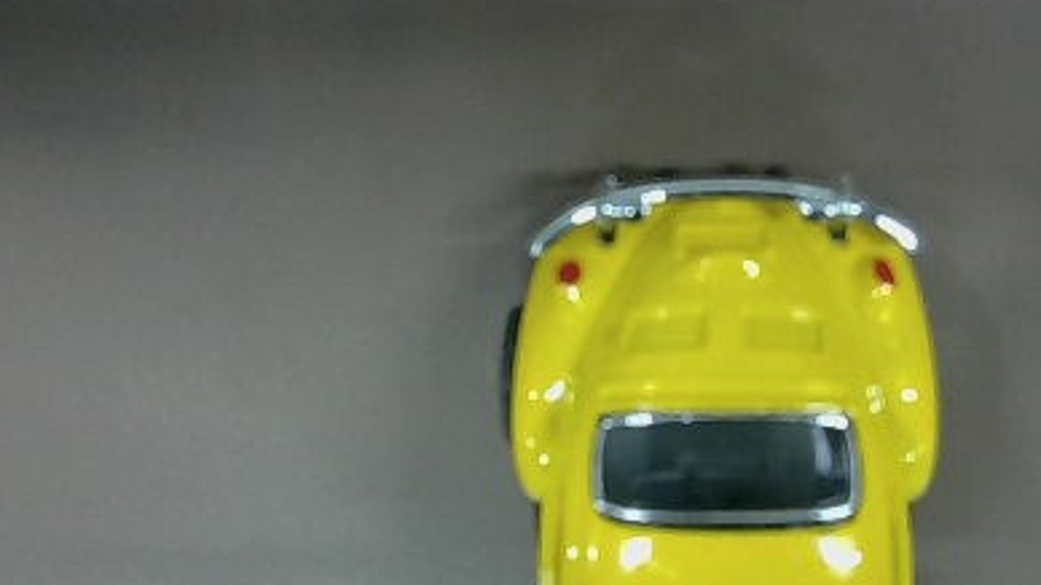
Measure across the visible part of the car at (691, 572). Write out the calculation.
True span ≈ 4.0 cm
Opposite edges: (537, 578), (912, 565)
Apparent span = √((912 - 537)² + (578 - 565)²) = 375 px
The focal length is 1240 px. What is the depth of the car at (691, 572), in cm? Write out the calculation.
Distance = focal length · true span / apparent span = 1240 · 4.0 / 375 = 13.2 cm
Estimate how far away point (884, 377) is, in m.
0.131
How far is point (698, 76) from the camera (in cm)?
13.6
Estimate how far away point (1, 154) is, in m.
0.146
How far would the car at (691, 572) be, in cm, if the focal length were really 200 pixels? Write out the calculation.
Distance = focal length · true span / apparent span = 200 · 4.0 / 375 = 2.1 cm
